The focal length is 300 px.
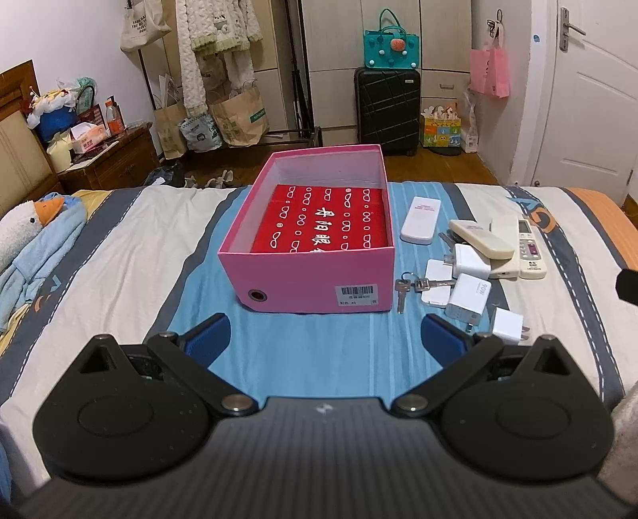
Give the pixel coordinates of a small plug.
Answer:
(506, 325)

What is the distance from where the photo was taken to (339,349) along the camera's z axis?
0.35 m

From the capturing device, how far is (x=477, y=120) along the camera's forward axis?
1587 millimetres

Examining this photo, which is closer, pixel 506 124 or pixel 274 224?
pixel 274 224

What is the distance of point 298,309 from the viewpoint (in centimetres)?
38.5

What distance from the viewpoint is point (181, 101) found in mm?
1461

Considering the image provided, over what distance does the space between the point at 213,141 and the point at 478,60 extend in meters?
1.57

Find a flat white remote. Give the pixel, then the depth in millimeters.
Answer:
[420, 219], 497 millimeters

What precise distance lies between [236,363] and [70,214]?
0.70m

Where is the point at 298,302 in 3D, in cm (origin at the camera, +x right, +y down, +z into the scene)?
(-3.3, 6.8, 37.7)

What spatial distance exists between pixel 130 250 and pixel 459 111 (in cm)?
189.4

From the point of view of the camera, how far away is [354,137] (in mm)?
1816

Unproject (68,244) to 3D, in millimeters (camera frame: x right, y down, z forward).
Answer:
(-667, -11, 570)

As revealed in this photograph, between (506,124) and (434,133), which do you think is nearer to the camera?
(506,124)

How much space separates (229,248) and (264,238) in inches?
3.55

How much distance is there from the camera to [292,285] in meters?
0.35

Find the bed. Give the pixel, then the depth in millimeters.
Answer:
[119,255], 533 millimeters

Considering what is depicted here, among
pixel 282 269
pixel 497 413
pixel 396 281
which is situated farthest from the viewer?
pixel 396 281

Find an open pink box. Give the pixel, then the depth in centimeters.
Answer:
(319, 285), 34.8 centimeters

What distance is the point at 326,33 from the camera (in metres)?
1.36

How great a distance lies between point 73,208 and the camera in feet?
2.09
